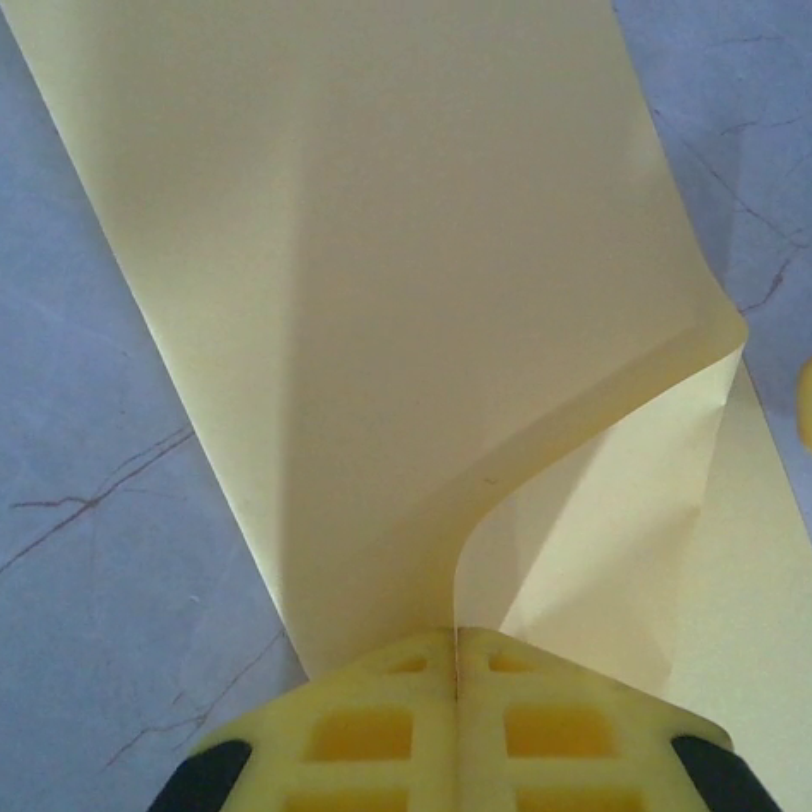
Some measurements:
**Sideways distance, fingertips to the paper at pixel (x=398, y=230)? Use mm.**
left 8 mm

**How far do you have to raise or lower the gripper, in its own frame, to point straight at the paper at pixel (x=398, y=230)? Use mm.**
up 53 mm

